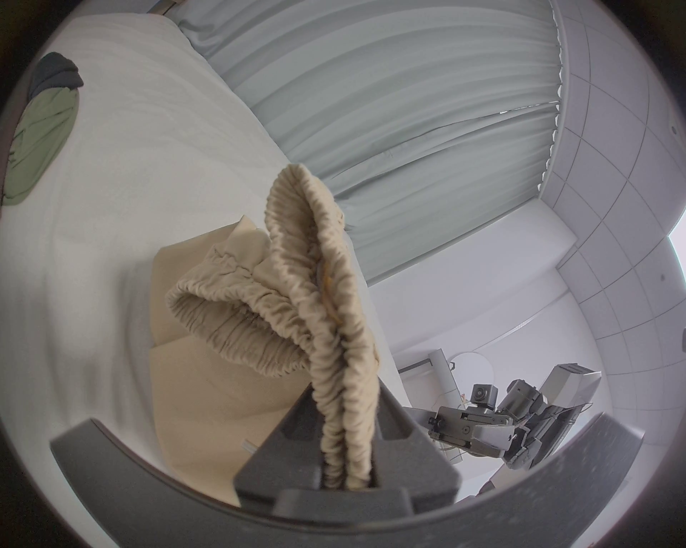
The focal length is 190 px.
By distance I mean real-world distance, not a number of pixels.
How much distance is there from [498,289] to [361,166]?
6.396 feet

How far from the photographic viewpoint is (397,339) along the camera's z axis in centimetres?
198.3

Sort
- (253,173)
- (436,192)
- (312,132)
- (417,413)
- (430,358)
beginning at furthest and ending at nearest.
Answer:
(430,358) → (436,192) → (312,132) → (253,173) → (417,413)

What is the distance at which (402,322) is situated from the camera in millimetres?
2012

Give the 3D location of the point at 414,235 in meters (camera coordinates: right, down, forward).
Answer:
(0.713, -0.389, 1.740)

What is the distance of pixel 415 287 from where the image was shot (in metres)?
2.047

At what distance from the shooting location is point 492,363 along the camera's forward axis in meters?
1.856

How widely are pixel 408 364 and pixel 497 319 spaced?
4.196 ft

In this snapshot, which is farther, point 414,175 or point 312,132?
point 414,175

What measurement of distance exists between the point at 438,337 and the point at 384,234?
1.500 metres

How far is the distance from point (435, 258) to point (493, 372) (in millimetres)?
1720

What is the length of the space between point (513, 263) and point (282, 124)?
2.545m

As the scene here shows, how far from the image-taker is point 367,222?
1.496 metres

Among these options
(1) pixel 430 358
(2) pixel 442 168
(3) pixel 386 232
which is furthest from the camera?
(1) pixel 430 358

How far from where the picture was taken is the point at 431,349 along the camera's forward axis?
2.125 metres

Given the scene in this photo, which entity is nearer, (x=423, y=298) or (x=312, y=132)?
(x=312, y=132)

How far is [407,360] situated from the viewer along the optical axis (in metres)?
2.213

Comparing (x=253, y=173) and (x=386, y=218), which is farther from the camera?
(x=386, y=218)

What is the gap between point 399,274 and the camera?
215.2 cm

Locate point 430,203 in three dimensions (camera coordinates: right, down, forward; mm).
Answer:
(750, -612, 1446)

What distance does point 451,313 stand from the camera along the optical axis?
1.867m

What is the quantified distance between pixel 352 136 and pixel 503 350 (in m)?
2.869

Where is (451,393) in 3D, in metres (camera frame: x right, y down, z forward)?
(1.225, 1.345, 1.678)
